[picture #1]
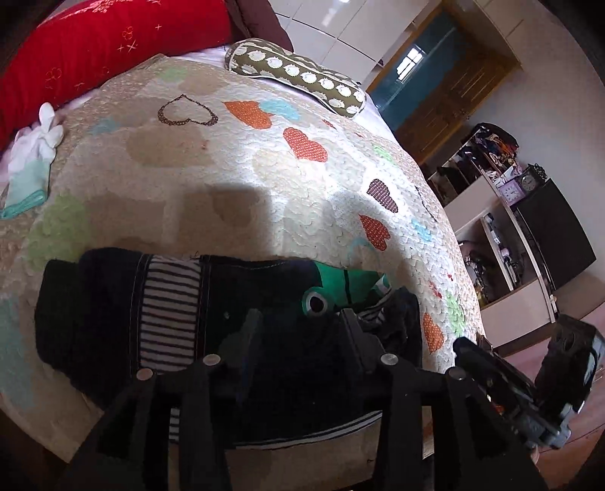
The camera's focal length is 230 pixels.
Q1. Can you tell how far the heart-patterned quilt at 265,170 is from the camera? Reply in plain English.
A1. That's 11.5 inches.

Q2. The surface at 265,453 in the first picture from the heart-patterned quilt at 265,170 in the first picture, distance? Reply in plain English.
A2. It comes to 12.4 inches.

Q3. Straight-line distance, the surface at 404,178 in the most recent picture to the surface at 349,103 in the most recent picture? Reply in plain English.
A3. Close to 10.1 inches.

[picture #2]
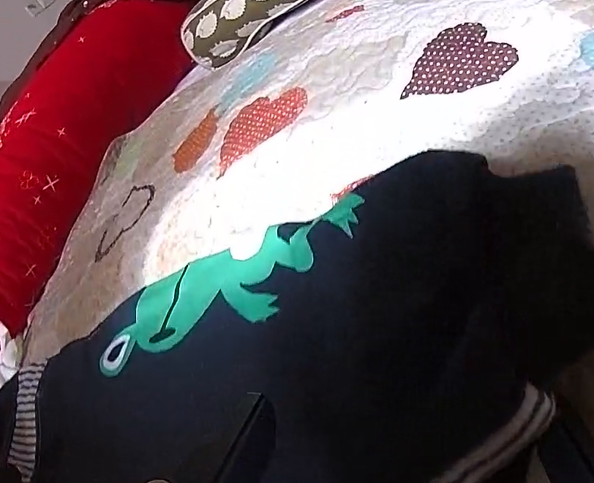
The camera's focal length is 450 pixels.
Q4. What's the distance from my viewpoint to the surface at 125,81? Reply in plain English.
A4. Roughly 28.3 inches.

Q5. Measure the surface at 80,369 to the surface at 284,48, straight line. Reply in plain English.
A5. 14.0 inches or so.

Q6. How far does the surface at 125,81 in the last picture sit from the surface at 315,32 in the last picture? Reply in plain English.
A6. About 17.6 inches apart.

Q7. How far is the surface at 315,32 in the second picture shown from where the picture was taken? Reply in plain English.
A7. Maybe 16.4 inches.

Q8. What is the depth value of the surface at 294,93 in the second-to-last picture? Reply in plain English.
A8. 20.4 inches or so.

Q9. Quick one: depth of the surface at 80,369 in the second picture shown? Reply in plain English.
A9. It's roughly 10.5 inches from the lens.

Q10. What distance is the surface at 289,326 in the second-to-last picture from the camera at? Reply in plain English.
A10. Roughly 7.1 inches.

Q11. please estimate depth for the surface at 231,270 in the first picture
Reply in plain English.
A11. Maybe 7.1 inches.

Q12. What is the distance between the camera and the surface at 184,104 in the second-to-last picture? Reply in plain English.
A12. Depth: 11.7 inches.

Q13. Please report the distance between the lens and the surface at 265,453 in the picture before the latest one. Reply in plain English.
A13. Approximately 5.4 inches.

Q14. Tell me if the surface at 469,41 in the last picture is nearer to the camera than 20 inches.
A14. Yes.

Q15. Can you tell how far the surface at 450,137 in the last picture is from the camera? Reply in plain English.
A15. The surface at 450,137 in the last picture sits about 7.8 inches away.

